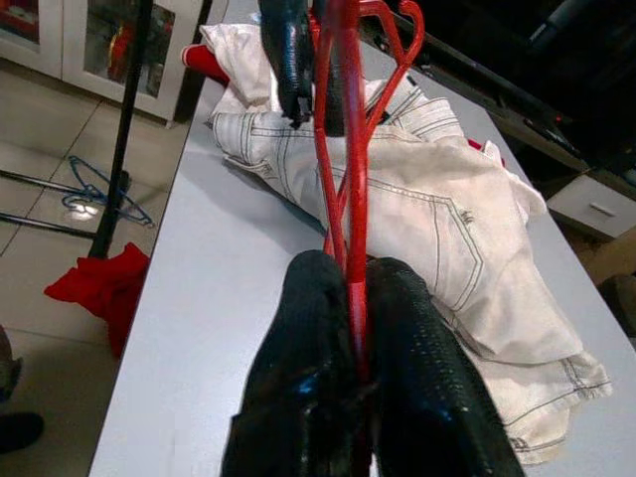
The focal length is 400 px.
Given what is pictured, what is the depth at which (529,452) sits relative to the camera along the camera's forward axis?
368 mm

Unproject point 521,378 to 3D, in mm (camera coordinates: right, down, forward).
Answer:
(208, 144, 404)

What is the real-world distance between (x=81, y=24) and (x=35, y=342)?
0.92 meters

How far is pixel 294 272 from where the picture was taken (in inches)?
3.23

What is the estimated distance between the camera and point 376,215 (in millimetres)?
367

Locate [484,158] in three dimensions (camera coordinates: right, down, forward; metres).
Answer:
(0.168, -0.078, 0.399)

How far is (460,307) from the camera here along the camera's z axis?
1.198 ft

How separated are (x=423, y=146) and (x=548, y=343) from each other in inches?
8.81

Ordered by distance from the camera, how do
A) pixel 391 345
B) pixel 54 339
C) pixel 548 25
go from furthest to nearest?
pixel 548 25 > pixel 54 339 > pixel 391 345

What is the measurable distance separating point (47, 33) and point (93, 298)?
33.81 inches

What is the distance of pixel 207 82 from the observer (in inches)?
19.87

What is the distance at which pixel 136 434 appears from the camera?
0.24 meters

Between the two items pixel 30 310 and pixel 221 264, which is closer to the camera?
pixel 221 264

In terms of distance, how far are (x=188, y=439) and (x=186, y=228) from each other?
0.17 metres

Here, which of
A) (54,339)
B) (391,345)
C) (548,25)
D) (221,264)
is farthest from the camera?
(548,25)

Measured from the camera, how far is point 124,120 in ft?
2.81

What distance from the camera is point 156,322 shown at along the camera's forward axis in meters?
0.28

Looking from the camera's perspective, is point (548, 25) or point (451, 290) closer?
point (451, 290)

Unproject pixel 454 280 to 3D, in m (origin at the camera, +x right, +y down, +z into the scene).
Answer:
(0.124, 0.040, 0.359)

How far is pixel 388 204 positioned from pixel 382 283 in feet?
0.98

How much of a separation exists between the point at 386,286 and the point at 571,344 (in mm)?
407

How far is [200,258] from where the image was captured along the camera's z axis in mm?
333
